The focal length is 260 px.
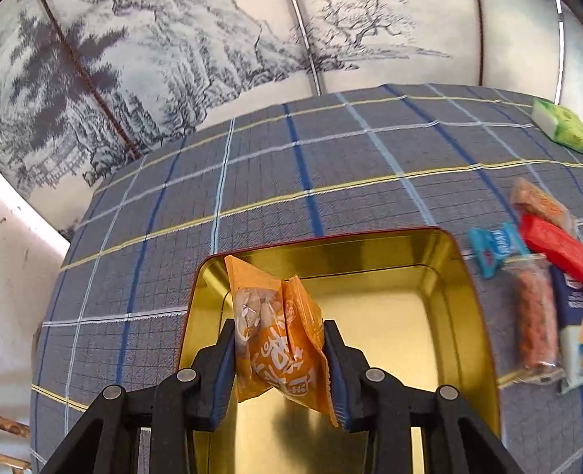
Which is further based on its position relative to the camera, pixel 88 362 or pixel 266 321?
pixel 88 362

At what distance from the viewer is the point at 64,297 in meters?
0.27

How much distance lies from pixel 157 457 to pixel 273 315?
0.229 feet

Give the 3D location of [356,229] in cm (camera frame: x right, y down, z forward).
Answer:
(5.8, -0.7, 22.4)

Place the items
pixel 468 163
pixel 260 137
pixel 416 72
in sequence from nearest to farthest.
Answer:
pixel 468 163 → pixel 260 137 → pixel 416 72

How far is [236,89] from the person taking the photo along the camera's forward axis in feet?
1.71

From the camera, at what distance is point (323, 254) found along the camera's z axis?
172 mm

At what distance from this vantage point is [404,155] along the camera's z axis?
277mm

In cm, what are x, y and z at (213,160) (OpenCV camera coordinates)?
(-11.7, -11.9, 36.6)

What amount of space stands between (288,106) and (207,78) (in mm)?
227

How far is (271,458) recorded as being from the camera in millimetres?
120

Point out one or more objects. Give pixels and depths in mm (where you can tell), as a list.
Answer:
- tissue pack (563, 125)
- open gold tin (389, 332): 161 mm
- orange snack packet (269, 312): 100 mm

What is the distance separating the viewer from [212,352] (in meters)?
0.08

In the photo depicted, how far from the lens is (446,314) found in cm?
15.1

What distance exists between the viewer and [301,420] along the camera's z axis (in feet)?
0.44

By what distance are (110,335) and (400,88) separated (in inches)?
23.98

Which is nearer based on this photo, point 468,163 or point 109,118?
point 468,163

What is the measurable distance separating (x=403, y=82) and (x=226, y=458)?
76.2 cm
